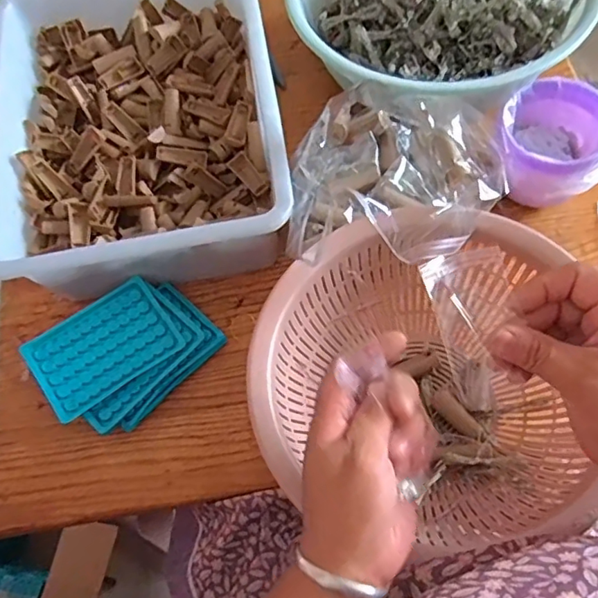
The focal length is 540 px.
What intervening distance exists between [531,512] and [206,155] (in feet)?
1.487

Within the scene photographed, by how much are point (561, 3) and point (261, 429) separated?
555 mm

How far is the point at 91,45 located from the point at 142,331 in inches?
13.57

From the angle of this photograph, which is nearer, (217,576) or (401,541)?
(401,541)

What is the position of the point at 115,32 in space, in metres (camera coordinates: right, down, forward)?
(-0.213, -0.308, 0.664)

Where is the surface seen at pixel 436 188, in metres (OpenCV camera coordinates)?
(0.127, -0.099, 0.497)

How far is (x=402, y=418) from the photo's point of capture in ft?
1.025

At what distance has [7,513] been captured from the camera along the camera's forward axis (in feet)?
1.633

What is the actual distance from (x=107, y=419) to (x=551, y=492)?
39.1 centimetres

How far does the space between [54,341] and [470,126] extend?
441 millimetres

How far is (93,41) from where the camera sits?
0.642m

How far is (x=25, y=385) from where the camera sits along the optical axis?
55.3 cm

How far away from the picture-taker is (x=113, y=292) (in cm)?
55.1

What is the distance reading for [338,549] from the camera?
0.276m

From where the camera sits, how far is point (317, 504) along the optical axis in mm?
289

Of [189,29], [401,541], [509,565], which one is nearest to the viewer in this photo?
[509,565]

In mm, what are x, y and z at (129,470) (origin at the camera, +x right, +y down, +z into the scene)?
(-160, 164, 506)

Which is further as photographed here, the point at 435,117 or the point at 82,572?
the point at 82,572

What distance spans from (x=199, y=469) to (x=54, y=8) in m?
0.537

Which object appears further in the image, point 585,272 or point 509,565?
point 585,272

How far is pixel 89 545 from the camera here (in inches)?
33.42

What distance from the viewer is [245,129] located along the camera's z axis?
0.578 metres

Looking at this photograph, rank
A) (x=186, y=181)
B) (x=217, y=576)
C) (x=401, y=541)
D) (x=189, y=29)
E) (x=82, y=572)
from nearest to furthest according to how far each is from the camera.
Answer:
1. (x=401, y=541)
2. (x=217, y=576)
3. (x=186, y=181)
4. (x=189, y=29)
5. (x=82, y=572)
